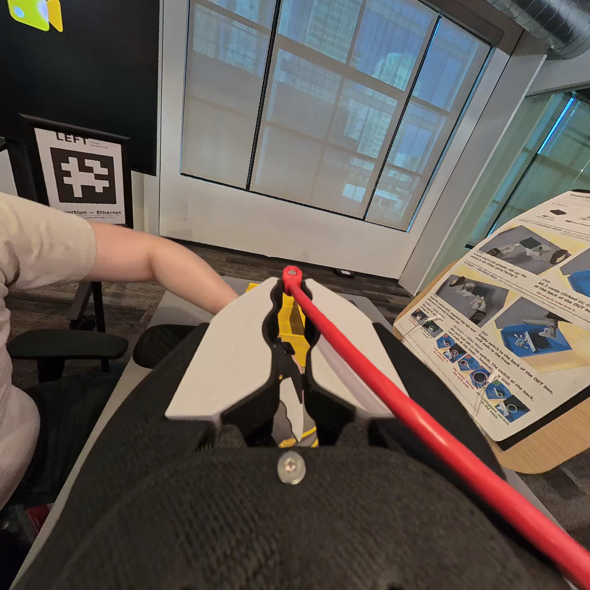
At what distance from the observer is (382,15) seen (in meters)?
2.35

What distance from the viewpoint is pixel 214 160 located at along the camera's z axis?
2.64 meters

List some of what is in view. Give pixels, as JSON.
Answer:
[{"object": "red cord", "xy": [383, 392]}]

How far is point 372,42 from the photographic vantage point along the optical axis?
2433mm

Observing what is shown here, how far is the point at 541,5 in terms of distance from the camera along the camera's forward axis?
6.324 ft

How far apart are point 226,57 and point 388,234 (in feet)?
8.55

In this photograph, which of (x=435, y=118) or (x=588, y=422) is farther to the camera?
(x=435, y=118)

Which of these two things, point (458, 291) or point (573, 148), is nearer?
point (458, 291)

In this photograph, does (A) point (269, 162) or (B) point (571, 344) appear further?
(A) point (269, 162)

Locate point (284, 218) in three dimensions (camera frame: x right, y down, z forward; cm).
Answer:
(-13.3, -93.9, 301.9)

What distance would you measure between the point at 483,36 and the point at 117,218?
3.83 m

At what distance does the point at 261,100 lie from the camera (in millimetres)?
2483

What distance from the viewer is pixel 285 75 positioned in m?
2.43

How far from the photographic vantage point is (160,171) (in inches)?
99.63

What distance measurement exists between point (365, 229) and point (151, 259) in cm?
319.8

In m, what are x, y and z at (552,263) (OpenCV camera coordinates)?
(0.420, -0.052, 0.405)

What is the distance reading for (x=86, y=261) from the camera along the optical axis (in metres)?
0.39

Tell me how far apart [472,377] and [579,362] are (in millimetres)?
128
